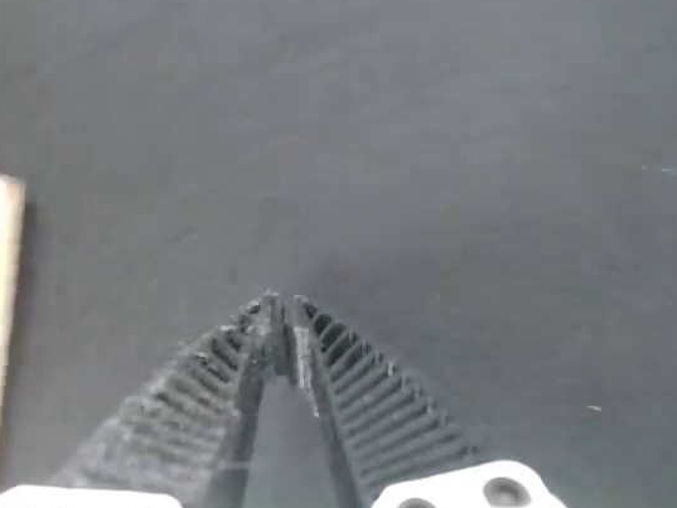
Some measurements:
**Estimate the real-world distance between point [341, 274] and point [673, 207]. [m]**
Best guess: 0.08 m.

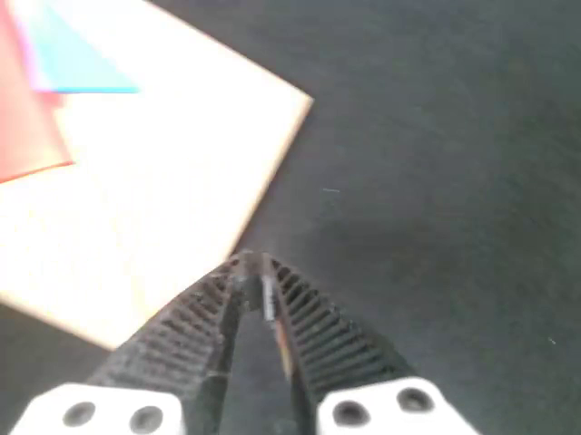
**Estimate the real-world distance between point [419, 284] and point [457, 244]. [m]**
Best guess: 0.02 m.

